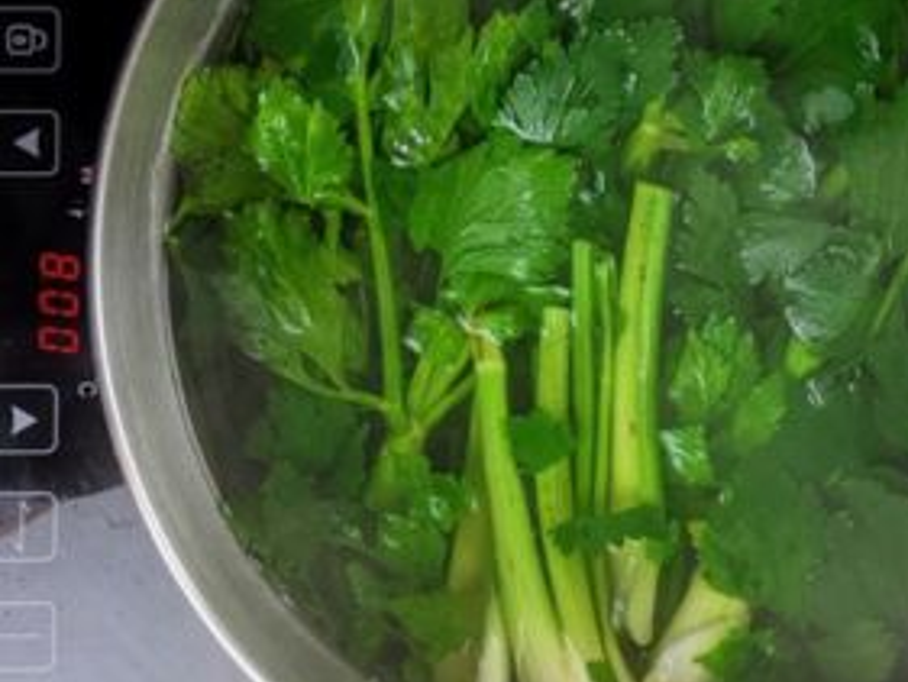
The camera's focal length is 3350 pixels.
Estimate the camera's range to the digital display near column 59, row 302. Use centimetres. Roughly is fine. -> Approximately 82cm.
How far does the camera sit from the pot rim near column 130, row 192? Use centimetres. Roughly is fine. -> The depth is 75cm.
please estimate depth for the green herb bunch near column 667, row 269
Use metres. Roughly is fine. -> I'd say 0.78m.
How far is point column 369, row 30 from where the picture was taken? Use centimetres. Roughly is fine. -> 77cm from the camera.
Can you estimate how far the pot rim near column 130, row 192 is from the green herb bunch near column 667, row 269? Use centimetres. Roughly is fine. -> The distance is about 13cm.
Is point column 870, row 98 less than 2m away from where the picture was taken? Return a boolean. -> true
